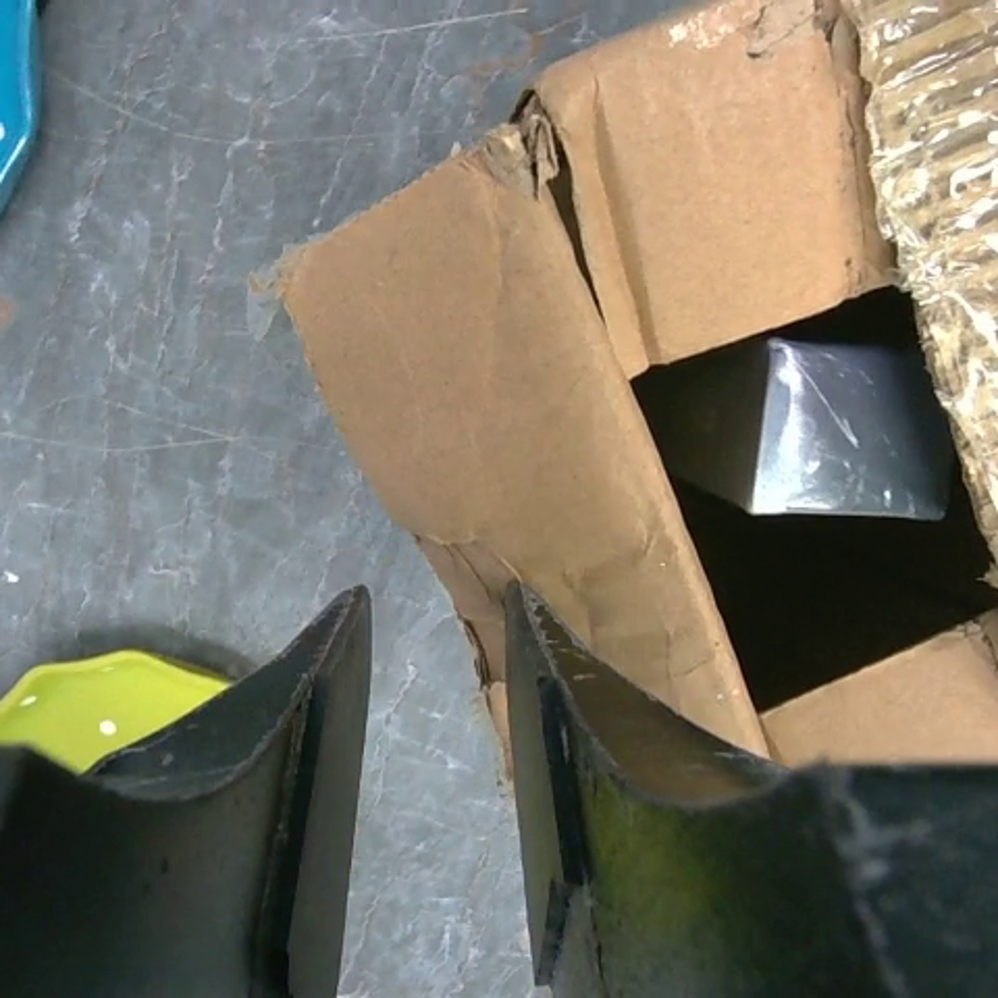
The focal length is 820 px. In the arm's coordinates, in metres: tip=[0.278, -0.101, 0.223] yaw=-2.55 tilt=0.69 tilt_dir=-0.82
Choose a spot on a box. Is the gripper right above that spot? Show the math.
Box: at (666, 208)
Spot straight below the gripper: (436, 602)
Gap right in the picture ≈ 0.037 m
Gap up in the picture ≈ 0.067 m
Picture right, in the arm's axes = (cos(yaw), sin(yaw)) = (cos(-2.55), sin(-2.55)) = (-0.830, -0.558)
Picture up, in the arm's axes = (-sin(yaw), cos(yaw)) = (0.558, -0.830)
Move = gap right × picture right + gap up × picture up = 0.037 × (-0.830, -0.558) + 0.067 × (0.558, -0.830) = (0.007, -0.076) m
Goal = tip + move = (0.278, -0.101) + (0.007, -0.076) = (0.285, -0.177) m
Length of the move = √(0.007² + (-0.076)²) = 0.076 m
Lined up (within 0.02 m)? 0.076 ≥ 0.02, so no
